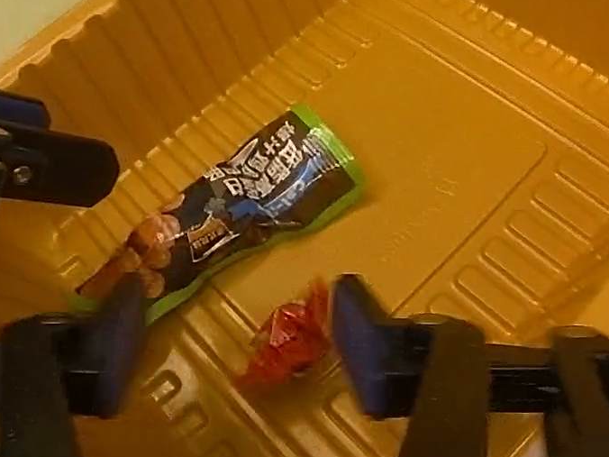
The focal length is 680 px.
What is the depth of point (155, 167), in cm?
27.7
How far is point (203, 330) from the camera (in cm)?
22.9
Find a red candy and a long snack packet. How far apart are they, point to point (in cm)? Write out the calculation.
Red candy: pixel (293, 340), depth ≈ 20.8 cm
Long snack packet: pixel (293, 178), depth ≈ 23.3 cm
Offset across the image ≈ 5.0 cm
Depth offset = 23.3 - 20.8 = 2.5 cm
Distance = √(offset across the image² + depth offset²) = √(5.0² + 2.5²) = 5.6 cm
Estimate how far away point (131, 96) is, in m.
0.27
